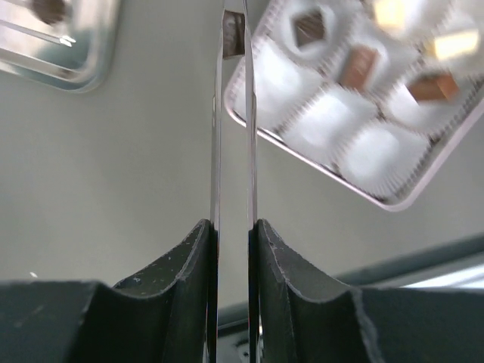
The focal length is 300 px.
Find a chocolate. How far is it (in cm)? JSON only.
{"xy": [364, 57], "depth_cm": 25.5}
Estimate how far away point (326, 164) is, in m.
0.271
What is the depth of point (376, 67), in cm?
26.0
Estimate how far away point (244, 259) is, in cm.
34.2
